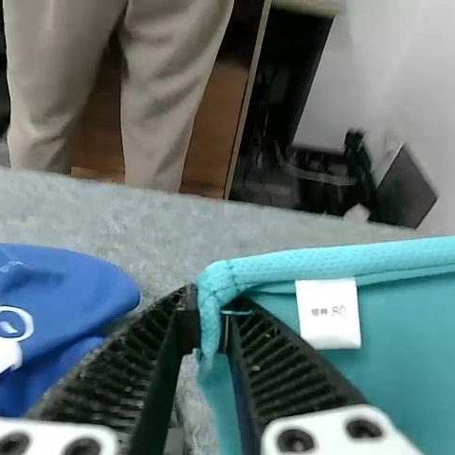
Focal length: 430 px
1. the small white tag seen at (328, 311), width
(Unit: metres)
0.018 metres
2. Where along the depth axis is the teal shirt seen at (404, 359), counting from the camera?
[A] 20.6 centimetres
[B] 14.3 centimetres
B
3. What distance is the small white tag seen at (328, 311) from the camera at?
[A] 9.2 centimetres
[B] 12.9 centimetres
B
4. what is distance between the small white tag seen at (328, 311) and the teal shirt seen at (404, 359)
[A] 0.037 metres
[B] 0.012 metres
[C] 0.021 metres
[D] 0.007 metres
A
